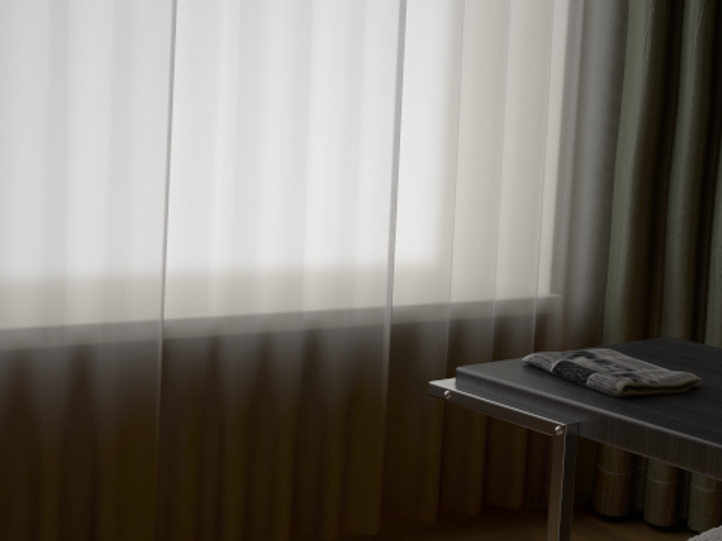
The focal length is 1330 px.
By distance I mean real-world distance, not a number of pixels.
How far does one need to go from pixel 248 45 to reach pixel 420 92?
1.28 feet

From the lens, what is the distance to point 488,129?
8.66 feet

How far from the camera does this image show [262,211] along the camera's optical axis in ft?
8.00

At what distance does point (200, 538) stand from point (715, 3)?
57.3 inches

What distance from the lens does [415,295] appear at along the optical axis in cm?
265

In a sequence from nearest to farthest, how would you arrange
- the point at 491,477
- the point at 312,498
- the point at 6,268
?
the point at 6,268, the point at 312,498, the point at 491,477

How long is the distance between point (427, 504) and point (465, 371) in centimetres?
82

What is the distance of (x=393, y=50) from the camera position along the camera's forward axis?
8.18ft

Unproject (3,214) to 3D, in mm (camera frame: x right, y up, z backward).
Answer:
(-574, 92, -2197)

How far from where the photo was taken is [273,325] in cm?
249

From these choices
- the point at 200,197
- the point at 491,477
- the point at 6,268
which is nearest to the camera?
the point at 6,268

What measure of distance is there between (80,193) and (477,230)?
0.81 meters

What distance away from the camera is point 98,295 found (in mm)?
2312

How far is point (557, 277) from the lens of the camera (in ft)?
9.20

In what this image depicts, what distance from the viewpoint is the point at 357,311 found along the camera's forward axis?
101 inches

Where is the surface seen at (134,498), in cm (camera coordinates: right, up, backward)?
(-40, -40, -238)

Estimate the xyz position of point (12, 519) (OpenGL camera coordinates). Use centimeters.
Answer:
(-59, -42, -231)

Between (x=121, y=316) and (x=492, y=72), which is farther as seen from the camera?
(x=492, y=72)

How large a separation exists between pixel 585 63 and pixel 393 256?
1.93 feet

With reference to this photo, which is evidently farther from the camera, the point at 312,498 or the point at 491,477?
the point at 491,477

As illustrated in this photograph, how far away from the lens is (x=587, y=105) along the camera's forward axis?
8.97 feet

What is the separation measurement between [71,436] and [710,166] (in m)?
1.39

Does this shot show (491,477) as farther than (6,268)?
Yes
